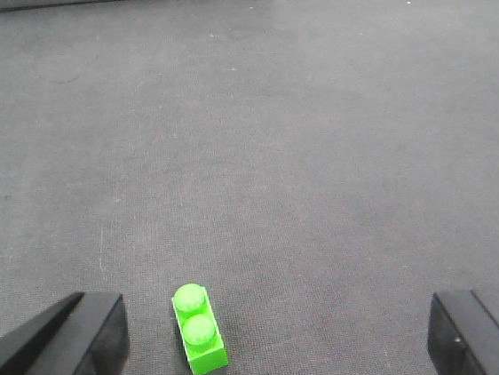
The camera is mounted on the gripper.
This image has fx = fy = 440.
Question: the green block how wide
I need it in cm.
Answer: Approximately 3.0 centimeters.

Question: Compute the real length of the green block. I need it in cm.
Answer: Approximately 7.7 centimeters.

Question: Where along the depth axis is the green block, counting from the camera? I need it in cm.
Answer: Approximately 36.0 centimeters.

